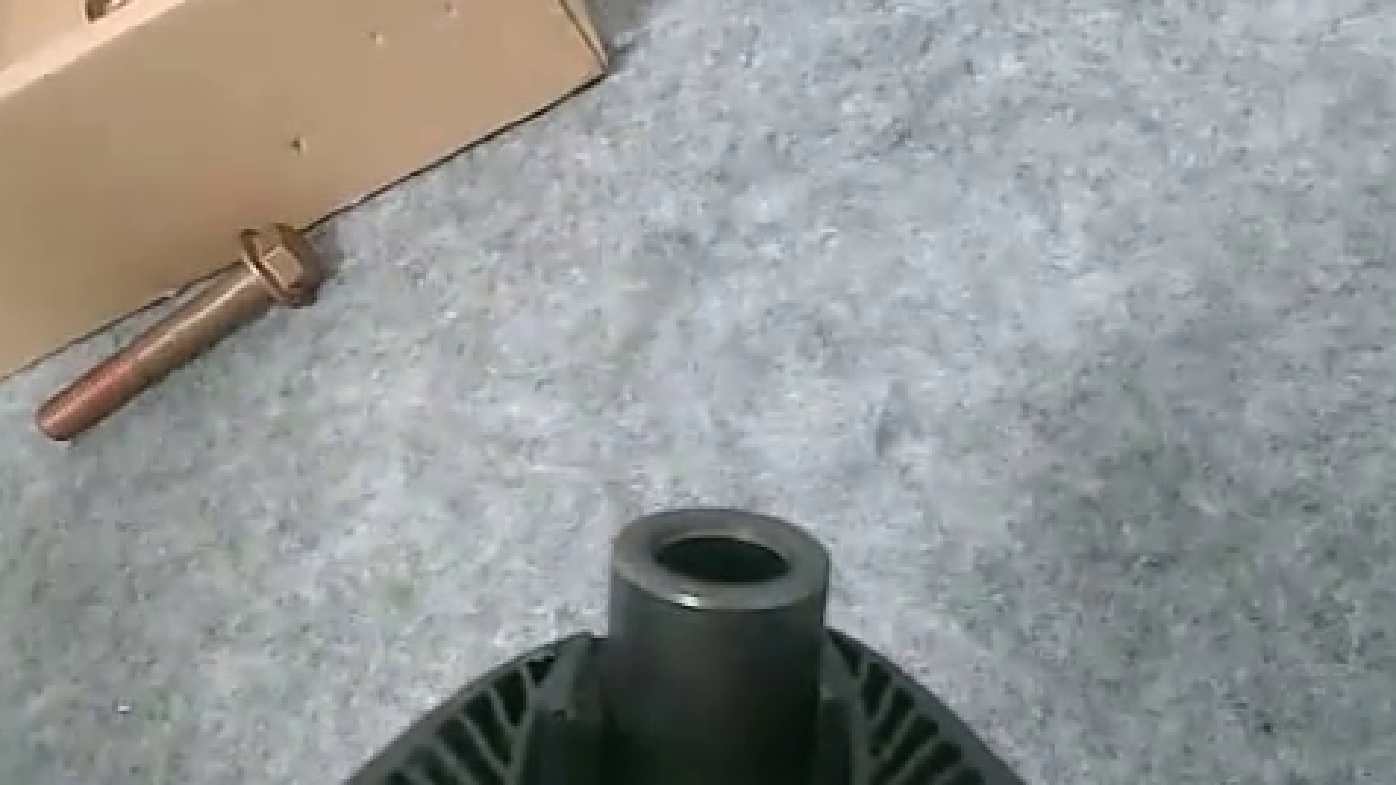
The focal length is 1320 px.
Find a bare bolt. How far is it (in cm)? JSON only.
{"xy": [283, 271], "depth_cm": 29.4}
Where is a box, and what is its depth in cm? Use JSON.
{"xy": [33, 169], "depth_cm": 27.6}
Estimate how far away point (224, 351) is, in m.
0.31
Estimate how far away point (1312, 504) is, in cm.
21.9
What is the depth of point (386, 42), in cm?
27.5
